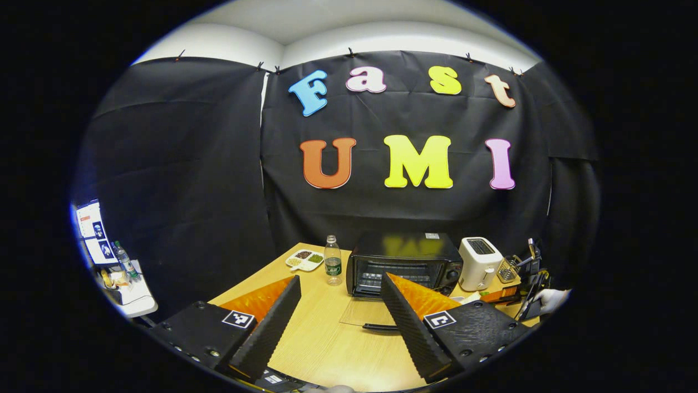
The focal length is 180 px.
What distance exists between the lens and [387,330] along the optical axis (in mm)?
316

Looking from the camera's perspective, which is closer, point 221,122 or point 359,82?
point 221,122

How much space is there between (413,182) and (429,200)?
12.2cm

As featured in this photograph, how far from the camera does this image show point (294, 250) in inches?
31.31

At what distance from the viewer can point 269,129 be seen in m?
0.90

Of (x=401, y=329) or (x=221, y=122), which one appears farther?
(x=221, y=122)

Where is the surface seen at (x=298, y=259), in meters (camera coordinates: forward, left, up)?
(0.686, 0.212, -0.300)

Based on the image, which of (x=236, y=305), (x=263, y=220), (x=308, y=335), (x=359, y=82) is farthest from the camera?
(x=263, y=220)

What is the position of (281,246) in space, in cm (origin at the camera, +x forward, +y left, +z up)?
(101.8, 42.5, -35.8)

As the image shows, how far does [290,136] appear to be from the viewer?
2.953 ft

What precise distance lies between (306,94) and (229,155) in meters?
0.57

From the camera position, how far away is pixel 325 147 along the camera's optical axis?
873mm

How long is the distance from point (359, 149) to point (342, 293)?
708mm

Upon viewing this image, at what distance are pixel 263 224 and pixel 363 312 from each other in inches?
31.42

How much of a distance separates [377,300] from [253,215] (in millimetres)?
804

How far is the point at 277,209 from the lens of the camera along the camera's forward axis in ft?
3.22

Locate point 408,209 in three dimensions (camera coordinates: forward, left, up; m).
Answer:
(0.805, -0.283, -0.065)

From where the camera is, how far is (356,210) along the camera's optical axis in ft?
2.86

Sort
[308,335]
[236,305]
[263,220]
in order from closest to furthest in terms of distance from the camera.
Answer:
[236,305] → [308,335] → [263,220]

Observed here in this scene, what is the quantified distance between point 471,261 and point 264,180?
1.08m

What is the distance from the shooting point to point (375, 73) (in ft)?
2.40

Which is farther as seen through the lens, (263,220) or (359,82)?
(263,220)

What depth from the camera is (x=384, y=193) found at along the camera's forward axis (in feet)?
2.73
